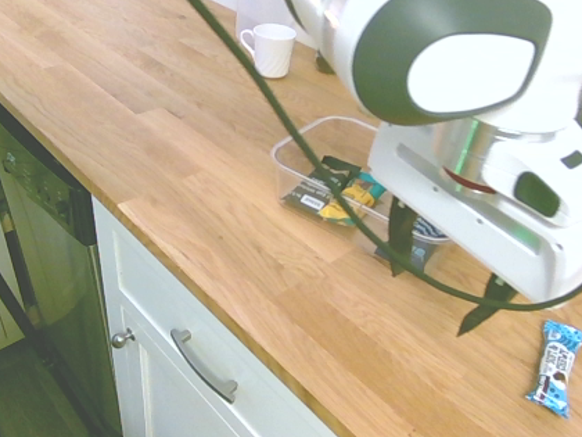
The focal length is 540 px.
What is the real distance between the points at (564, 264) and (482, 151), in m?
0.092
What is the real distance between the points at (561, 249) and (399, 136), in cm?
15.5
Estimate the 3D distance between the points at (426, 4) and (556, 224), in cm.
17.2
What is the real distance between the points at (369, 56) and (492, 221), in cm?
18.9
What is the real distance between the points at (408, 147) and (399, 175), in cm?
2.8
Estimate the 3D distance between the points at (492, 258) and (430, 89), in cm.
18.6
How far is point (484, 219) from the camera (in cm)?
40.9
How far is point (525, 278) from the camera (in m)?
0.396
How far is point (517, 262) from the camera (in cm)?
39.8
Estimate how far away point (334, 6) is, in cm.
31.4
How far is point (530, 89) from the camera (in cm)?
30.0
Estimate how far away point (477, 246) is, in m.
0.424
